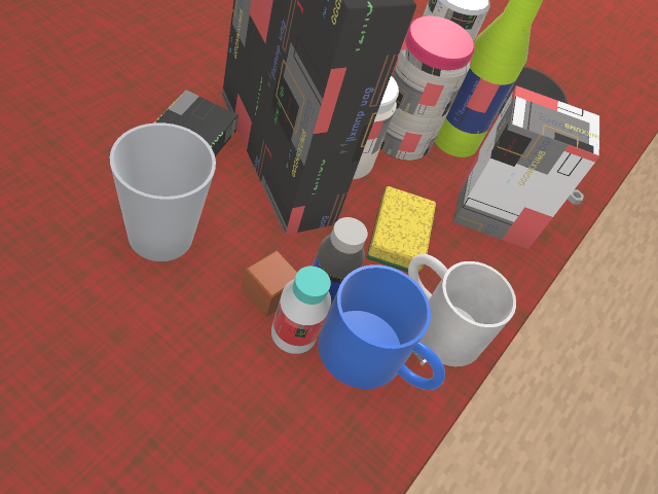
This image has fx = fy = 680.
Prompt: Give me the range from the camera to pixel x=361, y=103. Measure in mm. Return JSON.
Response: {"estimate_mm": 575}

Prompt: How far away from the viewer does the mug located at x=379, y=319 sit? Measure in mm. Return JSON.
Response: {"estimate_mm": 657}

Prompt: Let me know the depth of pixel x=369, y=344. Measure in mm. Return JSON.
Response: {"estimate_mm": 551}

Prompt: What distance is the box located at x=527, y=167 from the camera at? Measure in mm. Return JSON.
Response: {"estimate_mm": 673}

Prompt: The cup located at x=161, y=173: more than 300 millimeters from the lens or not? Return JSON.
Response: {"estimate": true}

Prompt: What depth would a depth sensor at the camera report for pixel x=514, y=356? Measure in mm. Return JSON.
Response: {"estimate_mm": 1770}

